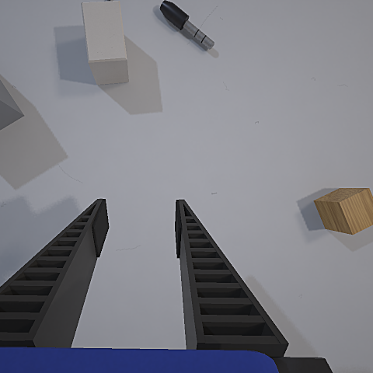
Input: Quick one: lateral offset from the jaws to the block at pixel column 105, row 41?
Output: 29 millimetres left.
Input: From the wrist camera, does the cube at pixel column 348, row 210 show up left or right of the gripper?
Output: Right.
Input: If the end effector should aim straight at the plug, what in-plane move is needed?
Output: 26 millimetres right, 92 millimetres up.
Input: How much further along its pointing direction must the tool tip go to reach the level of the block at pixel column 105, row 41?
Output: 93 millimetres.
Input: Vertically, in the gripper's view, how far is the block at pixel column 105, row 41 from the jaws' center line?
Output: 76 millimetres up.
